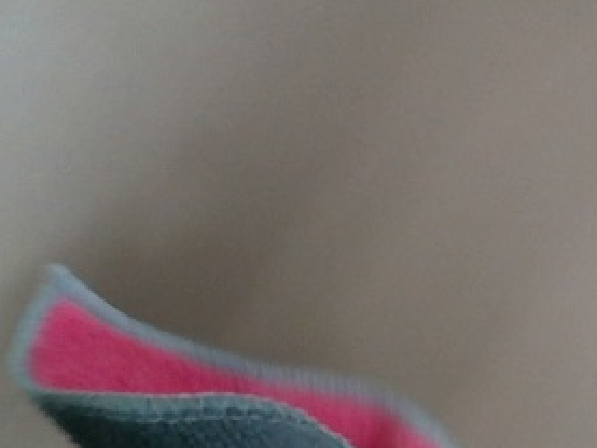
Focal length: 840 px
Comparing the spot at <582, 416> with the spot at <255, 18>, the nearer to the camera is the spot at <255, 18>.
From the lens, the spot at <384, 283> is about 48 cm away.
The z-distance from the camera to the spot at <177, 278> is 45 cm.
